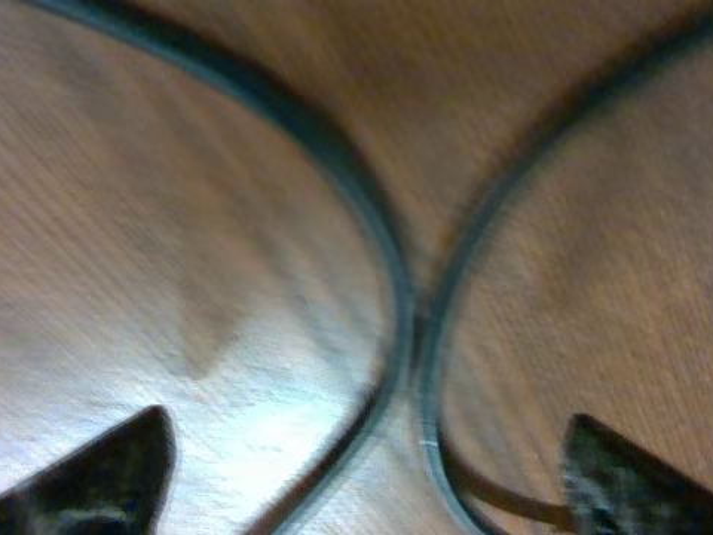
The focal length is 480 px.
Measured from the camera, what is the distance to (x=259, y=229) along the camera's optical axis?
9.6 cm

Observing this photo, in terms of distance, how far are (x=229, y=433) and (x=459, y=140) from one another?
0.085m

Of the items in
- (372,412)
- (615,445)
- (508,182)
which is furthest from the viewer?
(372,412)

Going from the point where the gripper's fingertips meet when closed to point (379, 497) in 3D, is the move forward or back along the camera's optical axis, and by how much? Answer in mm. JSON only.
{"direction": "forward", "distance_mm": 37}

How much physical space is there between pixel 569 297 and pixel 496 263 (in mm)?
22

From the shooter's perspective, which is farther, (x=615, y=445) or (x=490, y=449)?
(x=490, y=449)

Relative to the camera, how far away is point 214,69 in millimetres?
83

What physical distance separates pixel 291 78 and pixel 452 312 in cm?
6.0

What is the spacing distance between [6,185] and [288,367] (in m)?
0.064

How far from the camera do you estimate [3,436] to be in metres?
0.109

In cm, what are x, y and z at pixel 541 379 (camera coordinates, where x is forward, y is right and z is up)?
(12.1, 4.7, -2.8)

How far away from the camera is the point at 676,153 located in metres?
0.099

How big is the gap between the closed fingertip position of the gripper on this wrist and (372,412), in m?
0.024

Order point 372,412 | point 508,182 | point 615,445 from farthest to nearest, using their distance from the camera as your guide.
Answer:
point 372,412 → point 508,182 → point 615,445

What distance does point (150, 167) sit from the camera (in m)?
0.088

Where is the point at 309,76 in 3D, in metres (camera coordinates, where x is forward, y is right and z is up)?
(0.085, -0.008, 0.034)

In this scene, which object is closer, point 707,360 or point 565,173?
point 565,173

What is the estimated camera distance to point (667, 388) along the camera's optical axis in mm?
127

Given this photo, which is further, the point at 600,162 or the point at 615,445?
the point at 600,162

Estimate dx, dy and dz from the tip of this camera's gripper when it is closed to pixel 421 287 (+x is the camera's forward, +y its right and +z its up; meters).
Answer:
(0.010, 0.011, 0.030)

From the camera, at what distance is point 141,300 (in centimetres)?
9.9

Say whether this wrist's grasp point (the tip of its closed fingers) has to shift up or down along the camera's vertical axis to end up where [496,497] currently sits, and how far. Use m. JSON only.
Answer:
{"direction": "down", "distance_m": 0.032}

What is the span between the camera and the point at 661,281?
0.112 metres

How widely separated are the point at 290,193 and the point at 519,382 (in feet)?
0.243

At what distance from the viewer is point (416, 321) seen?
109 mm

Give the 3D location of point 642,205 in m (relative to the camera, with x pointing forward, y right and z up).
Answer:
(0.103, 0.063, 0.014)

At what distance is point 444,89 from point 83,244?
7.4cm
